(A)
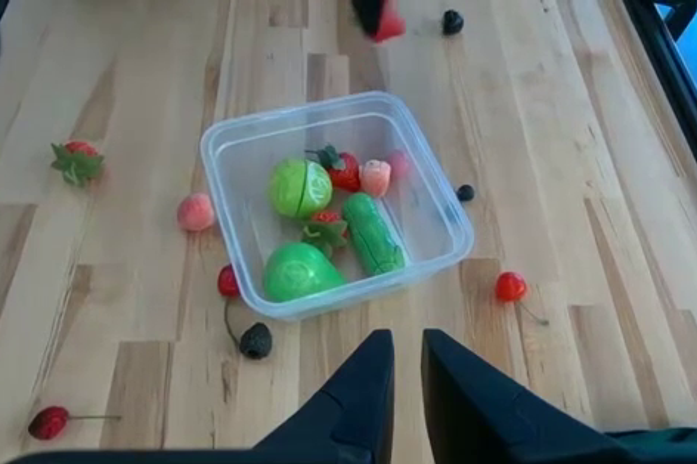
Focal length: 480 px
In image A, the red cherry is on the right.
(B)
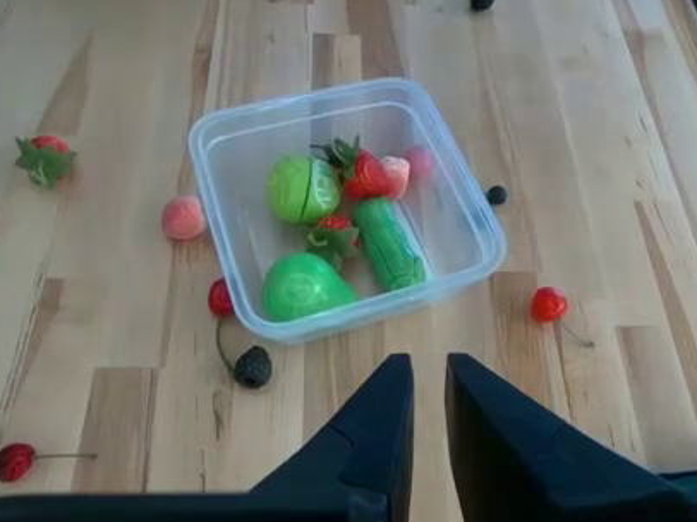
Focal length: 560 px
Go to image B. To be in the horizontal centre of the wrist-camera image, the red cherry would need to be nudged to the left.
